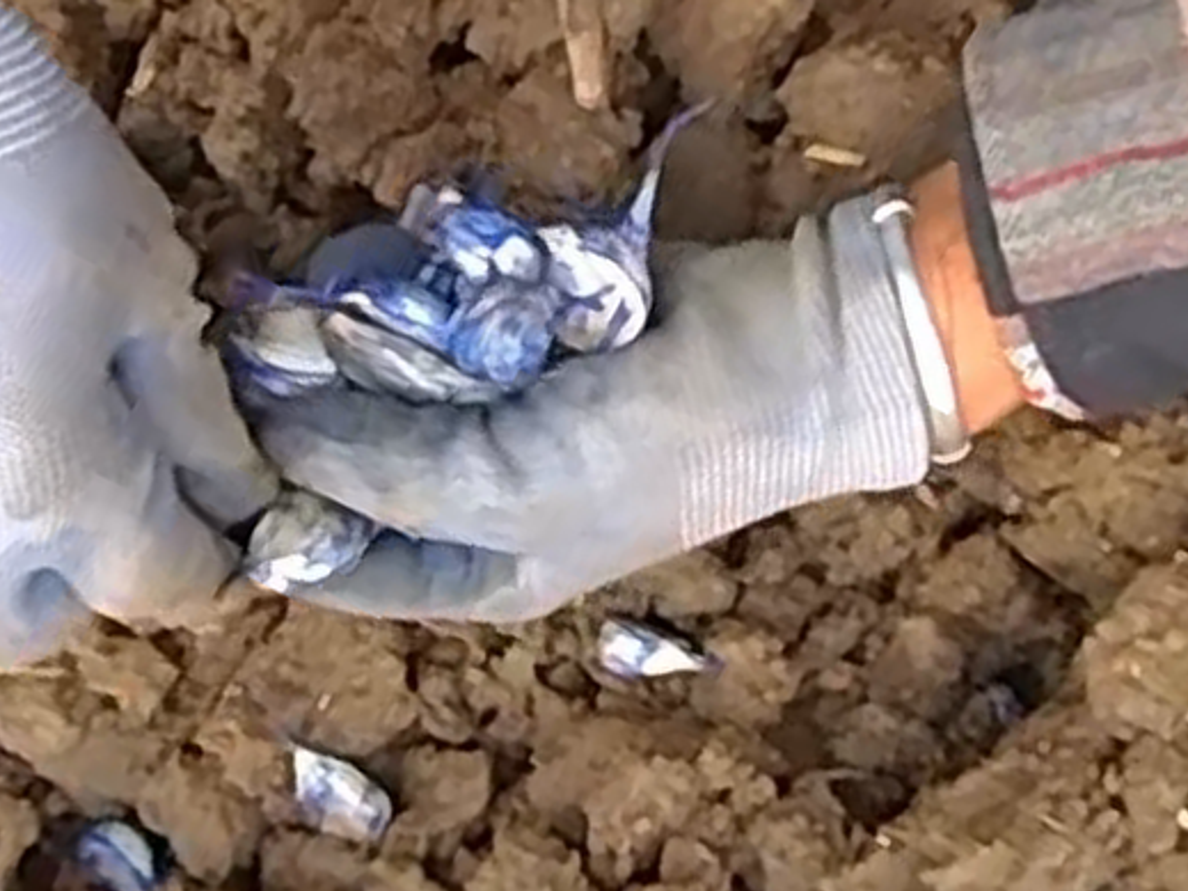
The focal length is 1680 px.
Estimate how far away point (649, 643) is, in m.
0.40
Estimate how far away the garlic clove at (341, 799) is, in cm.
41.4
